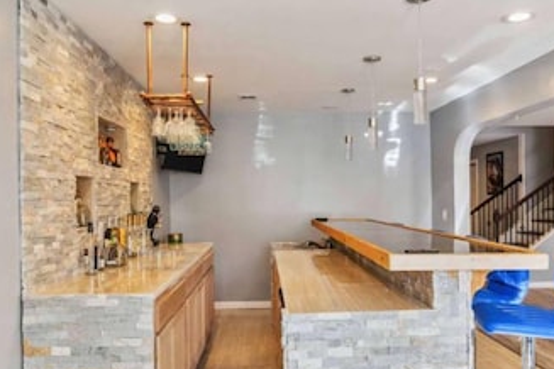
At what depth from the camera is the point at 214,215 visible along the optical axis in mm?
6569

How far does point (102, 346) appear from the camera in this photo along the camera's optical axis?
2.45 m

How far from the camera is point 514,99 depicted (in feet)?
14.9

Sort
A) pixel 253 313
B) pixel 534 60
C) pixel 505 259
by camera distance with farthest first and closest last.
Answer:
pixel 253 313 > pixel 534 60 > pixel 505 259

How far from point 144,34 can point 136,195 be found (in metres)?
1.88

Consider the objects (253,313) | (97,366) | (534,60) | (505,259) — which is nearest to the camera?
(505,259)

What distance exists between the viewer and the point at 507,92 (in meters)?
4.69

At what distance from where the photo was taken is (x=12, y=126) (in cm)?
247

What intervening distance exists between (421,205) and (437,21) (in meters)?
3.79

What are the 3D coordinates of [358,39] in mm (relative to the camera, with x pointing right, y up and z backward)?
(588, 1039, -3623)

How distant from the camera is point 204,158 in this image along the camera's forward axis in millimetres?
6444

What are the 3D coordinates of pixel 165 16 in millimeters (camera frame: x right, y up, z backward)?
(-699, 1045, -3138)

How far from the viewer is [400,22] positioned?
330 centimetres

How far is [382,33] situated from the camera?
349 centimetres

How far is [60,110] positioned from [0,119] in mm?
639

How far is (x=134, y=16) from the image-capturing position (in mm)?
3127

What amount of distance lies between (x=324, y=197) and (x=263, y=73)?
253 centimetres

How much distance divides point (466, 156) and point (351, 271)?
3277 millimetres

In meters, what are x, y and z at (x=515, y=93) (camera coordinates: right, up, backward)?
(2.18, 0.81, -4.53)

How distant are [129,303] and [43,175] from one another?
89 cm

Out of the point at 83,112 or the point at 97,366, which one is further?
the point at 83,112

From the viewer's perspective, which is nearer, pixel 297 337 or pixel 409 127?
pixel 297 337

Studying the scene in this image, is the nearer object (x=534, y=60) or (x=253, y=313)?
(x=534, y=60)
